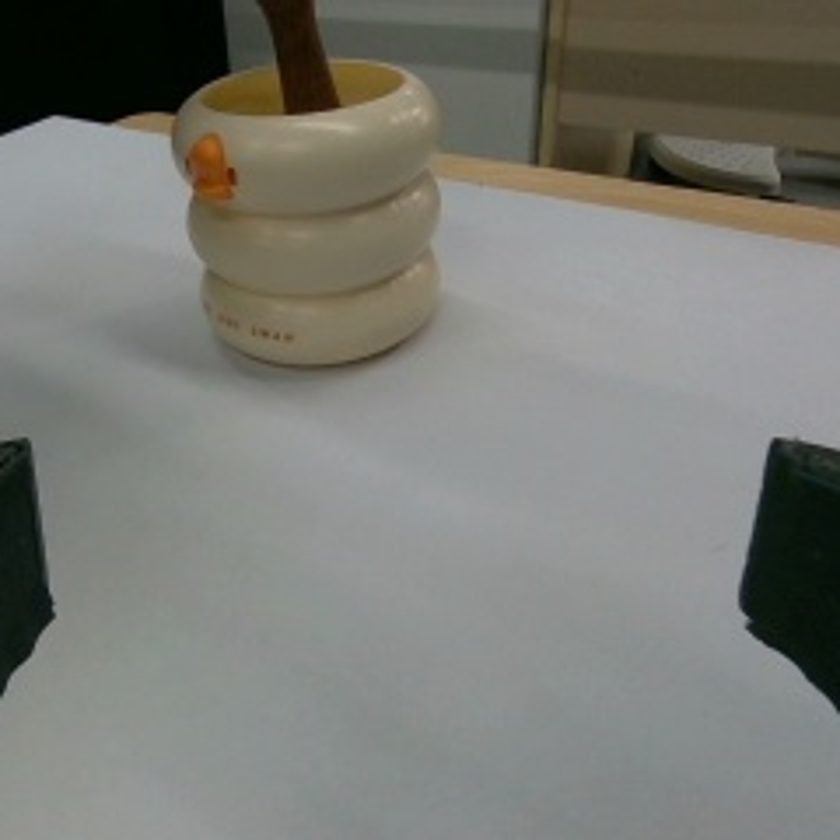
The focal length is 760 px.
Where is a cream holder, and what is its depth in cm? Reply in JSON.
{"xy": [313, 218], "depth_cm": 27.4}
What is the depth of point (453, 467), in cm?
25.8
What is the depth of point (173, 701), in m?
0.195
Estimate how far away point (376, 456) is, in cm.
26.6
